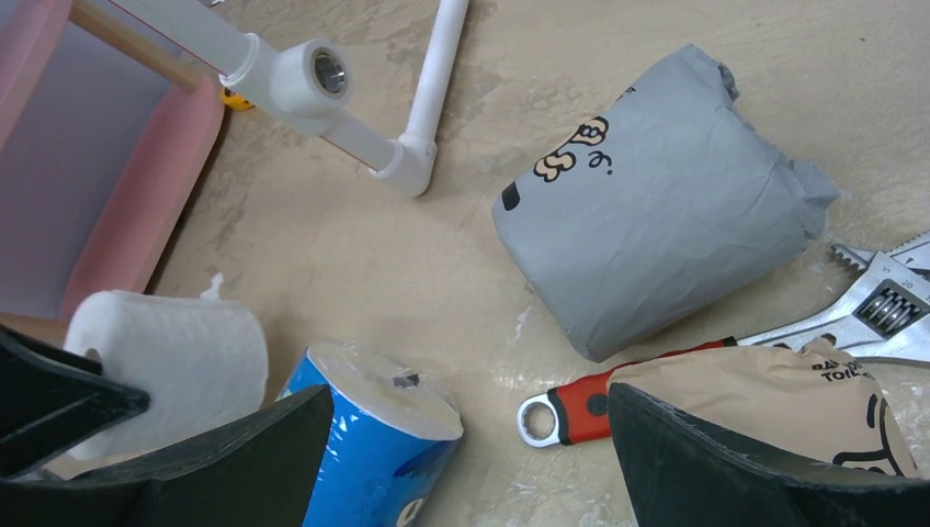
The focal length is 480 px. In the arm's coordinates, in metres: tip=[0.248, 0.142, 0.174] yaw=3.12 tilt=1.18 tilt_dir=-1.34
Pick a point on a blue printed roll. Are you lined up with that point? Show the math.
Blue printed roll: at (395, 430)
Spot straight below the gripper: (613, 418)
Error right in the picture ≈ -0.089 m
Error up in the picture ≈ -0.007 m
Picture right, in the arm's axes = (cos(yaw), sin(yaw)) = (cos(3.12), sin(3.12)) = (-1.000, 0.022)
Picture up, in the arm's axes = (-sin(yaw), cos(yaw)) = (-0.022, -1.000)
Move = error right × picture right + error up × picture up = -0.089 × (-1.000, 0.022) + (-0.007) × (-0.022, -1.000) = (0.089, 0.005) m
New position = tip + move = (0.248, 0.142) + (0.089, 0.005) = (0.337, 0.147) m
Distance to move = √(0.089² + 0.005²) = 0.089 m
Lined up (within 0.02 m)? 0.089 ≥ 0.02, so no
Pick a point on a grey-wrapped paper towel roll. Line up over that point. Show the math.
Grey-wrapped paper towel roll: at (667, 208)
Spot straight below the gripper: (613, 418)
Error right in the picture ≈ 0.058 m
Error up in the picture ≈ 0.078 m
Picture right, in the arm's axes = (cos(yaw), sin(yaw)) = (cos(3.12), sin(3.12)) = (-1.000, 0.022)
Picture up, in the arm's axes = (-sin(yaw), cos(yaw)) = (-0.022, -1.000)
Move = error right × picture right + error up × picture up = 0.058 × (-1.000, 0.022) + 0.078 × (-0.022, -1.000) = (-0.060, -0.077) m
New position = tip + move = (0.248, 0.142) + (-0.060, -0.077) = (0.188, 0.065) m
Distance to move = √((-0.060)² + (-0.077)²) = 0.098 m
Lined up already (within 0.02 m)? 0.098 ≥ 0.02, so no
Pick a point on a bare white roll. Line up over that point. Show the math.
Bare white roll: at (179, 346)
Spot straight below the gripper: (613, 418)
Error right in the picture ≈ -0.258 m
Error up in the picture ≈ 0.051 m
Picture right, in the arm's axes = (cos(yaw), sin(yaw)) = (cos(3.12), sin(3.12)) = (-1.000, 0.022)
Picture up, in the arm's axes = (-sin(yaw), cos(yaw)) = (-0.022, -1.000)
Move = error right × picture right + error up × picture up = -0.258 × (-1.000, 0.022) + 0.051 × (-0.022, -1.000) = (0.257, -0.057) m
New position = tip + move = (0.248, 0.142) + (0.257, -0.057) = (0.505, 0.085) m
Distance to move = √(0.257² + (-0.057)²) = 0.263 m
Lined up already (within 0.02 m)? 0.263 ≥ 0.02, so no
